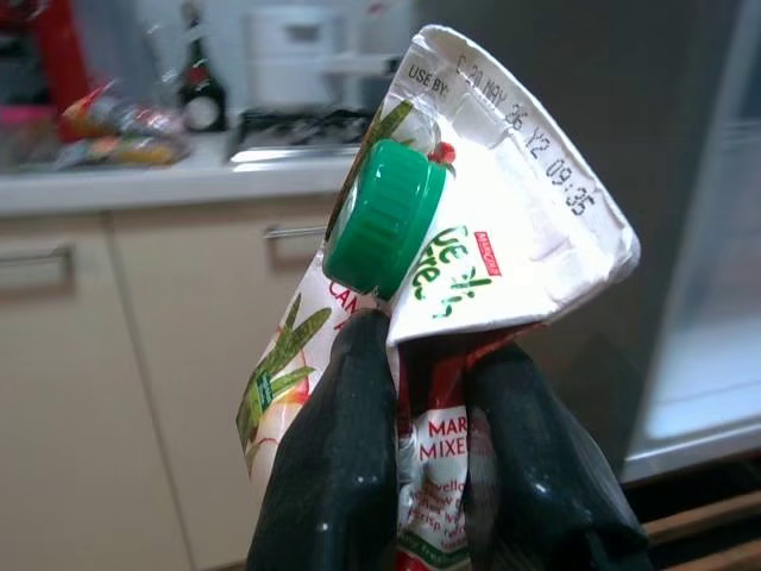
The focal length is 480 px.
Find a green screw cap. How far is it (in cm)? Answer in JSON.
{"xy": [387, 219], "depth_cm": 8.1}
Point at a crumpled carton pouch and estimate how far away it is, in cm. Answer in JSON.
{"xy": [476, 255], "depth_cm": 7.6}
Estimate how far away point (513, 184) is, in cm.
8.2
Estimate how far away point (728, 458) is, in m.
0.324
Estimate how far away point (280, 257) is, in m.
0.644
